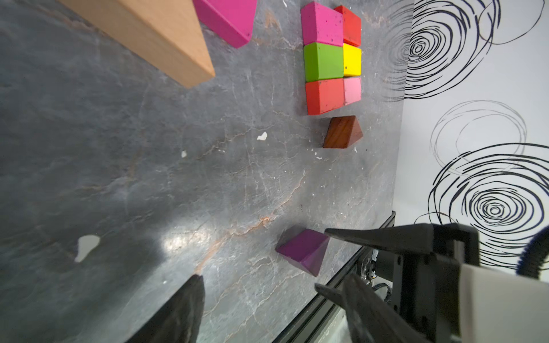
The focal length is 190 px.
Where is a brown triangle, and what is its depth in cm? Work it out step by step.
Pixel: (341, 132)
Endpoints: (327, 132), (362, 132)
Size in the image = 362 − 327 = 35 px
Physical size ≈ 4.3 cm
Depth = focal length × physical size ÷ size in the image = 190 × 4.3 ÷ 35 = 23.3 cm
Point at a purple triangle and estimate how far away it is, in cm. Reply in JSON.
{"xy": [303, 250], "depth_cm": 17.9}
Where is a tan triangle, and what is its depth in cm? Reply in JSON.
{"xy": [154, 33], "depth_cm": 7.0}
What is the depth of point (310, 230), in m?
0.208
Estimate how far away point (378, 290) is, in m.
0.480
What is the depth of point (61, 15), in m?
0.070
